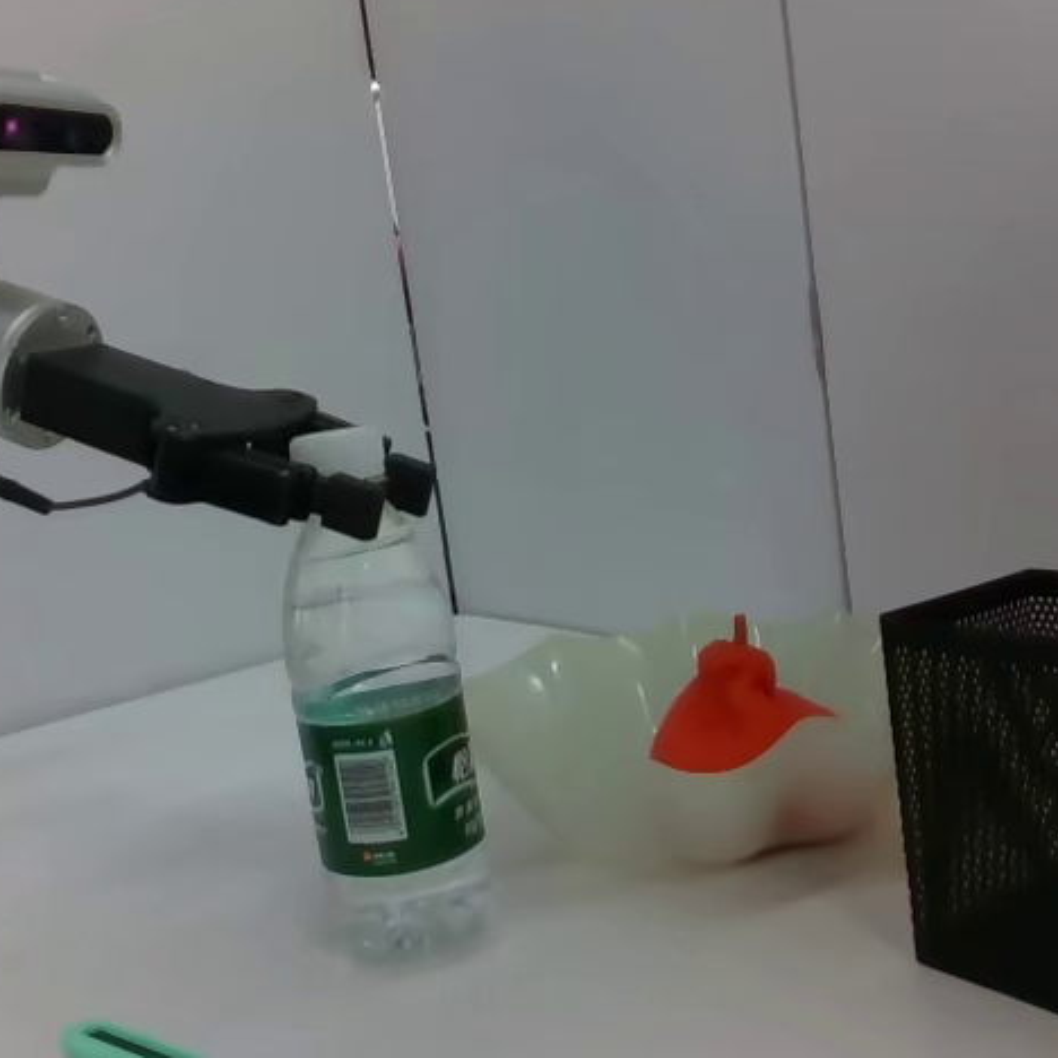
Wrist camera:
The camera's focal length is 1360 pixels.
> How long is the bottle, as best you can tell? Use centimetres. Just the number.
14.0
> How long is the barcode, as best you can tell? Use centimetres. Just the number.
3.0
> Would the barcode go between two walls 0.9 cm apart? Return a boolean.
false
